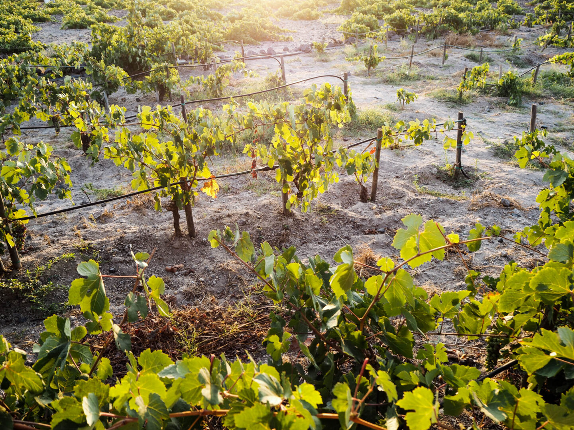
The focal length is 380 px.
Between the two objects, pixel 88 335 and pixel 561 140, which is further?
pixel 561 140

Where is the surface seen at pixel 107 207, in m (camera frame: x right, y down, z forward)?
(-2.36, -0.10, 5.05)

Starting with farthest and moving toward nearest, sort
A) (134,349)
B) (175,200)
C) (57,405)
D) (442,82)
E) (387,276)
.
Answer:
(442,82) → (175,200) → (134,349) → (387,276) → (57,405)

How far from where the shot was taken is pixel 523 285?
150 centimetres

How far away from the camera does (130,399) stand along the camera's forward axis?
98 centimetres

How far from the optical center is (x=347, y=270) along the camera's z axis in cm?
137

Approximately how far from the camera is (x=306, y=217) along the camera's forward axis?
467 cm

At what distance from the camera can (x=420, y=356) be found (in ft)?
4.66

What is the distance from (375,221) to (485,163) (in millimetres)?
2815

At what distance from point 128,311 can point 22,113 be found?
20.0ft

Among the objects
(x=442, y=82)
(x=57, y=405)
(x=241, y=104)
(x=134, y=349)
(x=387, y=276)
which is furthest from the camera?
(x=442, y=82)

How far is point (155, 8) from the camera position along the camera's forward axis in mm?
19312

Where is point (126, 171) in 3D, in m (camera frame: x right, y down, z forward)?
(-2.66, -0.73, 6.35)

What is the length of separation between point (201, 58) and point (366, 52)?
6204 mm

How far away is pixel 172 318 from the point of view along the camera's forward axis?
123 inches

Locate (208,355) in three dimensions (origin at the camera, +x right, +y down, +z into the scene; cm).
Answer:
(-58, 104, 283)

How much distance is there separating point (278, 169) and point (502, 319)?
8.70 feet

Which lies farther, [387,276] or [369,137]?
[369,137]

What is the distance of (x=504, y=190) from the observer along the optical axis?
206 inches

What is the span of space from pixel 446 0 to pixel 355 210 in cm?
2390

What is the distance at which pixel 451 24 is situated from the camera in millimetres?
18031

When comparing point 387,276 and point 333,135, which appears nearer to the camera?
point 387,276

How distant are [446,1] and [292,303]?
26554 mm
